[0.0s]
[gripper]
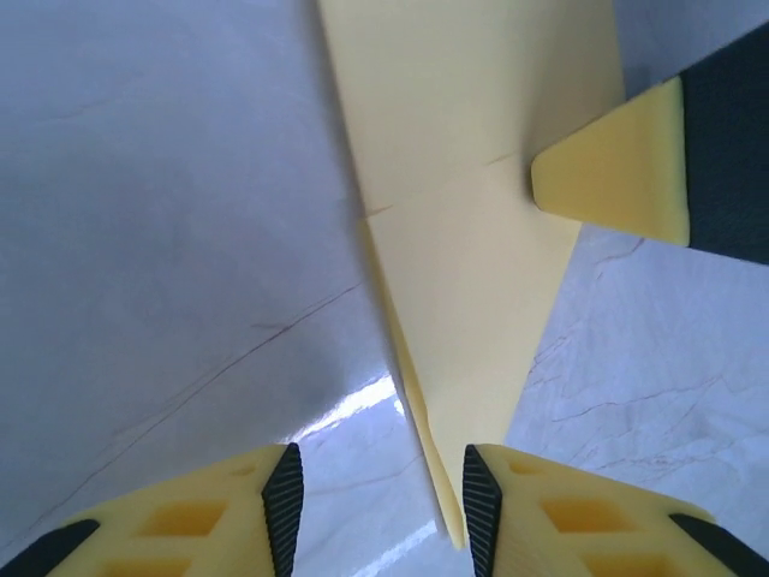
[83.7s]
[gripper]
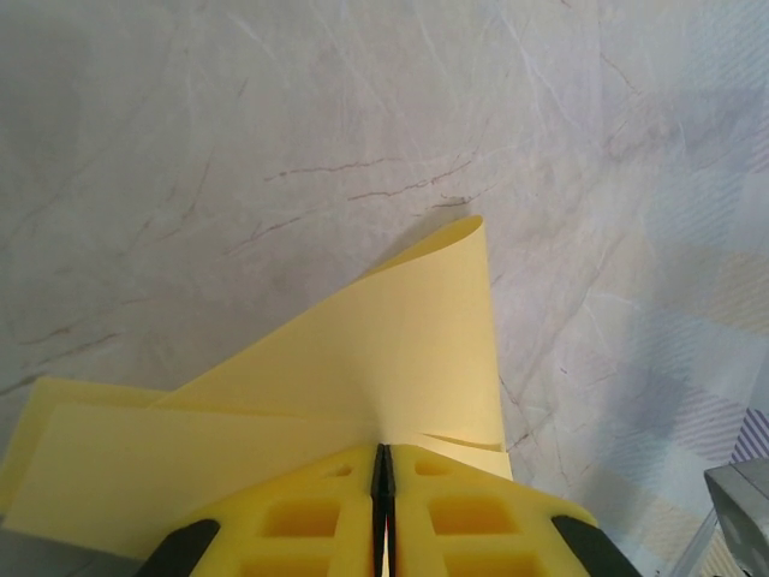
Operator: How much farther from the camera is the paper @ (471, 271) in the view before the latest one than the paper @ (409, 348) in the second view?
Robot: 3.6 centimetres
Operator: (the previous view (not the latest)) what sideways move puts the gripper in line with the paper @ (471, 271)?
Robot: right by 2.4 centimetres
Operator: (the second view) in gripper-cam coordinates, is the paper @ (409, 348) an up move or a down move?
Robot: up
